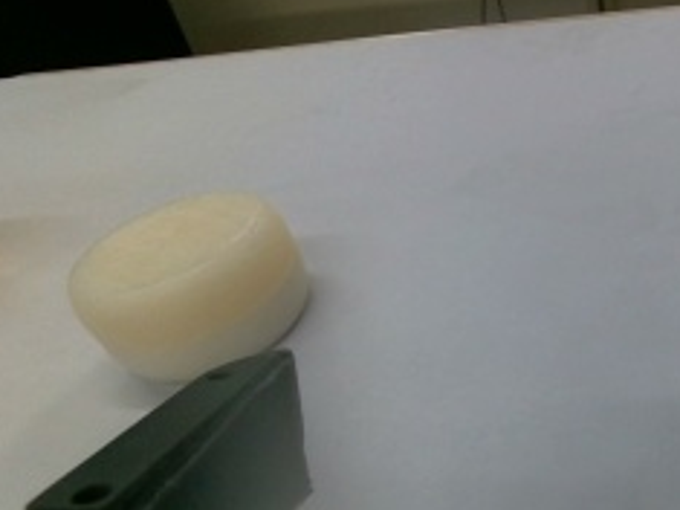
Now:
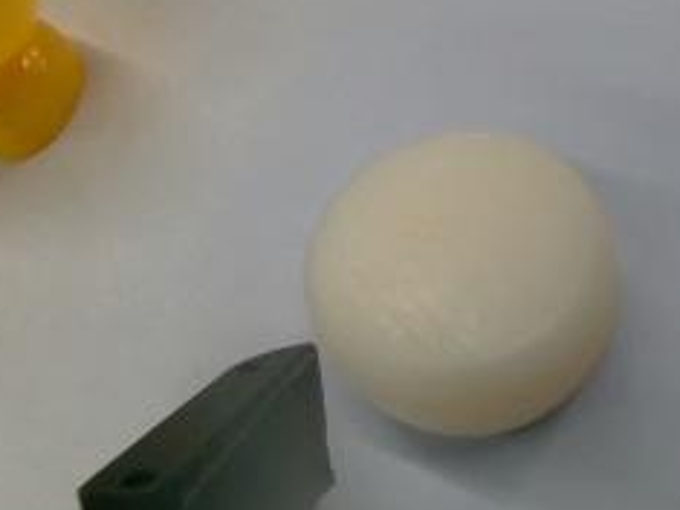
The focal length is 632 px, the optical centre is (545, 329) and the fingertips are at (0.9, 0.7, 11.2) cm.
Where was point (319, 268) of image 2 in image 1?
[80, 273]
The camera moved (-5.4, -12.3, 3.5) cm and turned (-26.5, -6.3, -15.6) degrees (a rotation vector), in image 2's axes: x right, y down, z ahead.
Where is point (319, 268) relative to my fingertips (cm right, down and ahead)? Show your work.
In image 1: (80, 273)
Lens distortion: small
Without the rotation = (80, 273) rotated by (26.5, 6.3, 15.6) degrees = (173, -180)
Shift in y = -180 - 268 = -448 px
Pixels from centre = -180 - 329 = -509 px
Depth = (focal length * move down - pixels from centre * move ahead) / shift = (632 * (-12.3) - (-509) * 3.5) / (-448) = (-7773.6 - (-1781.5)) / (-448) = -5992.1 / (-448) = 13.4 cm
Right of the camera = (x - centre x) * depth / focal length = (319 - 545) * 13.4 / 632 = -4.8 cm
Down from the camera = (y - centre y) * depth / focal length = (268 - 329) * 13.4 / 632 = -1.3 cm
Offset = (right, down, depth) - fingertips = (-4.8, -1.3, 13.4) - (0.9, 0.7, 11.2) = (-5.7, -2.0, 2.2) cm
Between the fingers? no
